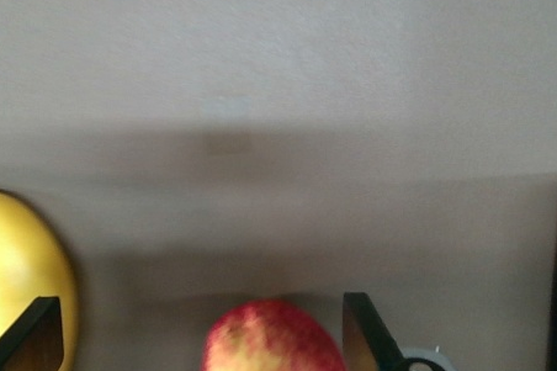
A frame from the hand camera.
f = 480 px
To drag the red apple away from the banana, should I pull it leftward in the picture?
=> No.
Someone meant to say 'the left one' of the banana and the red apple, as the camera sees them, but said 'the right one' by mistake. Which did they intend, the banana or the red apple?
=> The banana.
